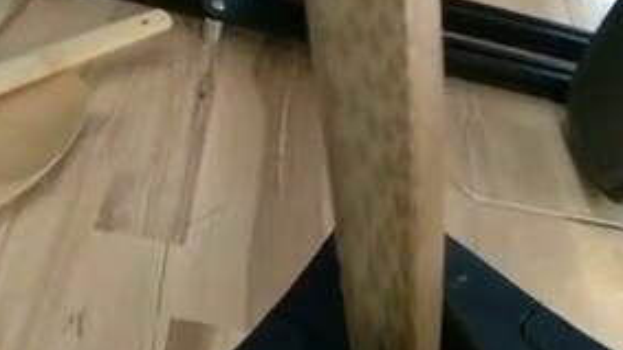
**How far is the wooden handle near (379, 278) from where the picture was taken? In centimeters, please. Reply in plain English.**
Seen from the camera, the wooden handle near (379, 278) lies at a depth of 6.9 cm.

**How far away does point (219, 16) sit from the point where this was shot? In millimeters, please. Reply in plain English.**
Seen from the camera, point (219, 16) lies at a depth of 442 mm.

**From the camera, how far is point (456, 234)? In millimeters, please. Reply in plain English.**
Looking through the camera, point (456, 234) is about 403 mm away.

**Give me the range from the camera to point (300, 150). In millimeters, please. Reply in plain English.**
The distance from the camera to point (300, 150) is 414 mm.

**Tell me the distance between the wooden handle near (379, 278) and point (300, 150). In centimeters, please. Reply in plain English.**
A straight line from the wooden handle near (379, 278) to point (300, 150) would be 34.6 cm long.

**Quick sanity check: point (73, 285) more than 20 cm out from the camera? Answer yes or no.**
Yes.

